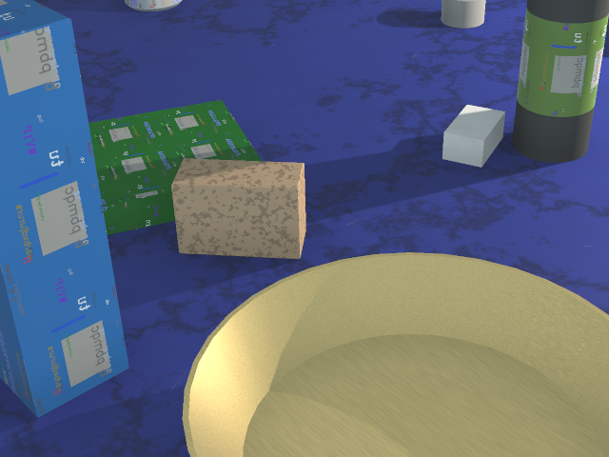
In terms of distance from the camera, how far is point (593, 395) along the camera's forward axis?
511 mm

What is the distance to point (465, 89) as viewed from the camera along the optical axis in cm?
86.5

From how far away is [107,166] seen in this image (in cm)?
71.3

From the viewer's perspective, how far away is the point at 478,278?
0.563 meters

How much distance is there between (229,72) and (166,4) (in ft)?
0.621

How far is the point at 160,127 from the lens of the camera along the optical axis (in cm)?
76.5

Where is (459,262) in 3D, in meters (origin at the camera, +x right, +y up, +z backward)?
(0.092, -0.020, -0.566)

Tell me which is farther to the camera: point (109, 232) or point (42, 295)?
point (109, 232)

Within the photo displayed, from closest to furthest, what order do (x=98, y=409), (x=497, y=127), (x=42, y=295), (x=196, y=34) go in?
(x=42, y=295), (x=98, y=409), (x=497, y=127), (x=196, y=34)

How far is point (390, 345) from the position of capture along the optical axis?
564mm

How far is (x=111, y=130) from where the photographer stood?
0.761 m

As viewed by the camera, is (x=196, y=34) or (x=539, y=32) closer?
(x=539, y=32)

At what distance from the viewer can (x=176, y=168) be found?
2.319 feet

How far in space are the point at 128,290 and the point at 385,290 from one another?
17.2cm

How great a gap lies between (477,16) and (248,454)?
63.1 cm

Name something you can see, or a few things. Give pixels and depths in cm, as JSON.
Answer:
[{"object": "box", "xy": [240, 208], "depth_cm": 63.0}]

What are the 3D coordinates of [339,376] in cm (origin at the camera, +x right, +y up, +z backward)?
(2.0, -8.4, -54.3)

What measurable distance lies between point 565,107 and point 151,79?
39.0 centimetres
